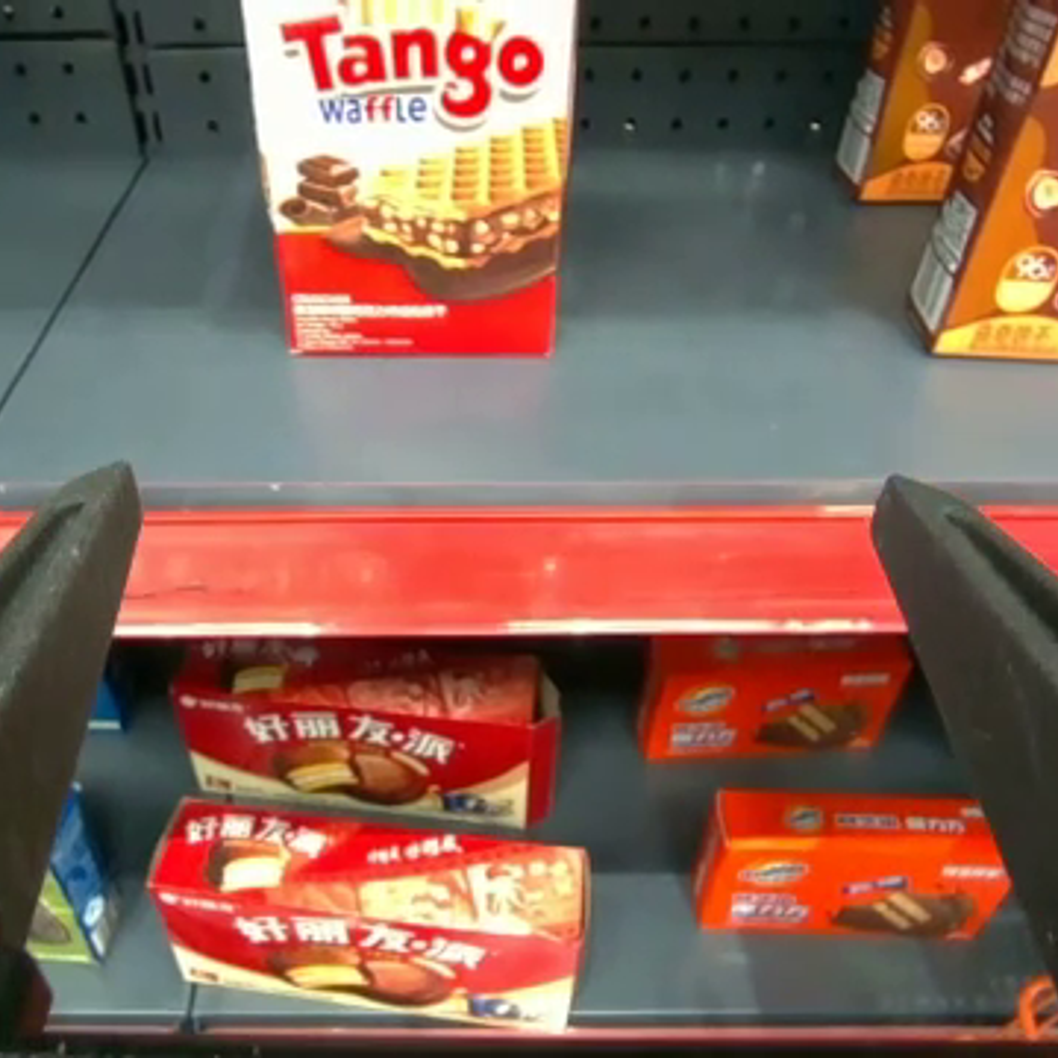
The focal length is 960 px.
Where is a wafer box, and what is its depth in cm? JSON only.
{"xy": [824, 862], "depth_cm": 57.6}
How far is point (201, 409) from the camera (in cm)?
36.5
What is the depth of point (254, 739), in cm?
62.6
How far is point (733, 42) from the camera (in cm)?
51.4
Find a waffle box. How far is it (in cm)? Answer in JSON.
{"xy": [412, 89], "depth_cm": 32.6}
